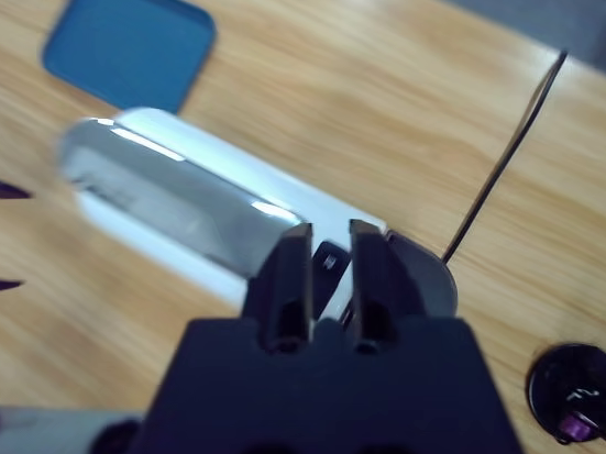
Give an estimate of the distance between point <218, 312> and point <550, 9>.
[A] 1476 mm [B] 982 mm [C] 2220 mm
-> A
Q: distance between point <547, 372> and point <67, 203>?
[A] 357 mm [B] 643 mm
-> B
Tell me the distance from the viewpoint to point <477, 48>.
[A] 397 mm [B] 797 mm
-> A
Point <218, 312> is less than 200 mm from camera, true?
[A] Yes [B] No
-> B
